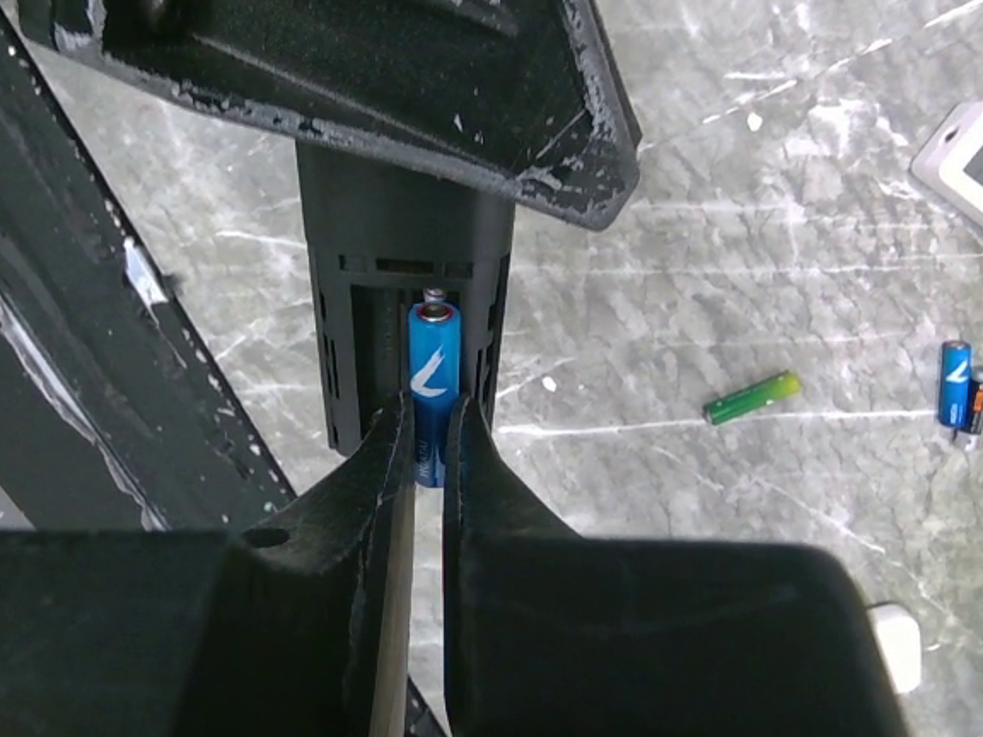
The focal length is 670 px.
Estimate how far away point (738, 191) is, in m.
0.288
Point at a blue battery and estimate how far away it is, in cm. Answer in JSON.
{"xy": [432, 321], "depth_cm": 13.1}
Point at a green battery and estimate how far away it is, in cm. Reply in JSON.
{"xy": [761, 394], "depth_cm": 31.3}
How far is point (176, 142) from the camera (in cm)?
26.9
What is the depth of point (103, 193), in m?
0.274
